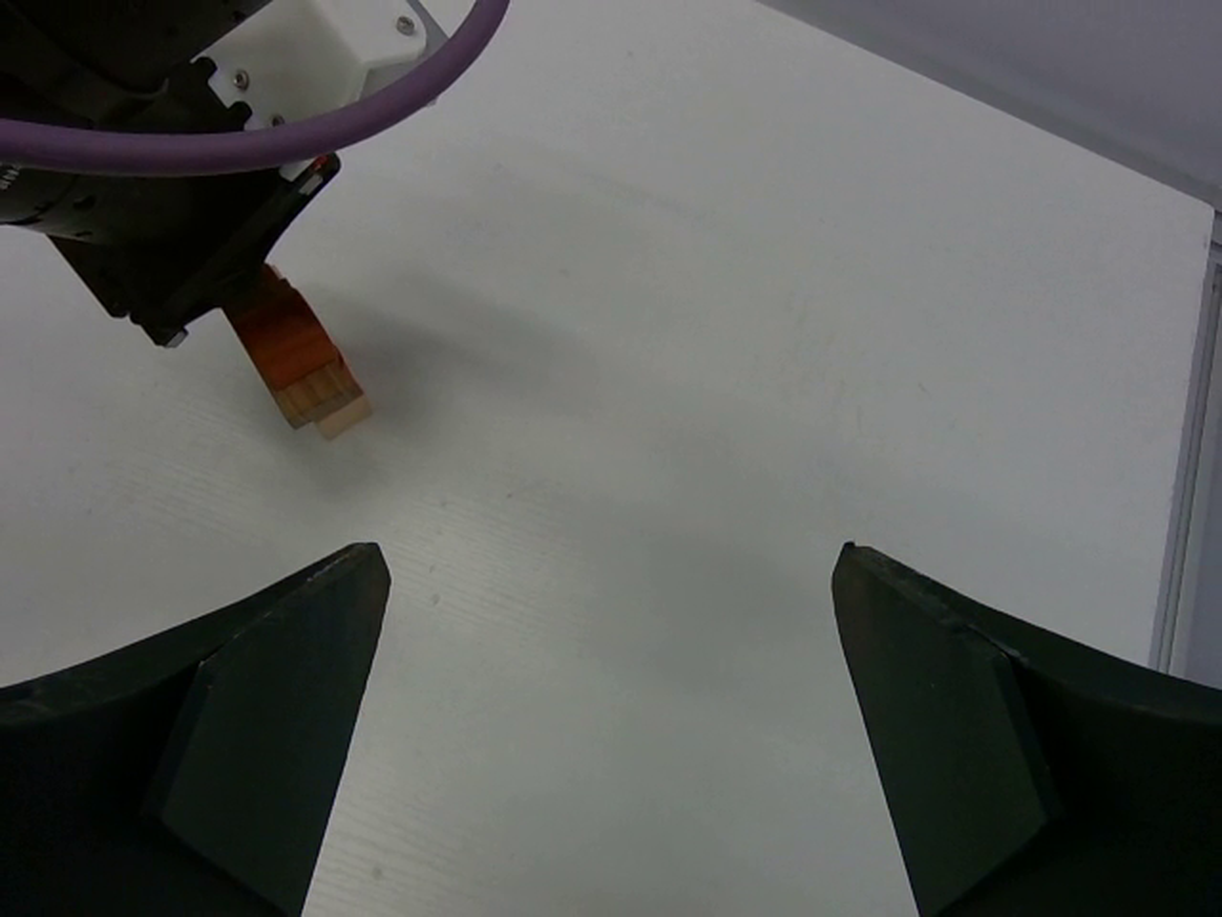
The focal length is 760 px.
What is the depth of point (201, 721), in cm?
8.4
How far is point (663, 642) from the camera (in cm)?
40.1
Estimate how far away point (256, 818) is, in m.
0.10
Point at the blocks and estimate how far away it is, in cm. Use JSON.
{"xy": [310, 379], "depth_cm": 31.1}
